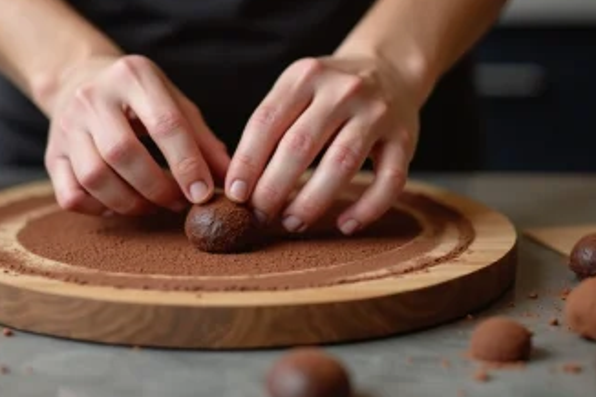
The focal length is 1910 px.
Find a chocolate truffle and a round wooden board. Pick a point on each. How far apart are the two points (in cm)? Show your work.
Chocolate truffle: pixel (309, 381), depth ≈ 95.4 cm
Round wooden board: pixel (220, 310), depth ≈ 104.4 cm
Difference in the image plane ≈ 5.3 cm
Depth difference = 104.4 - 95.4 = 9.0 cm
Distance = sqrt(difference in the image plane^2 + depth difference^2) = sqrt(5.3^2 + 9.0^2) = 10.4 cm
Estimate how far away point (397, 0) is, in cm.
129.0
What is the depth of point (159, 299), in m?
1.05
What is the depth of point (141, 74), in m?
1.19
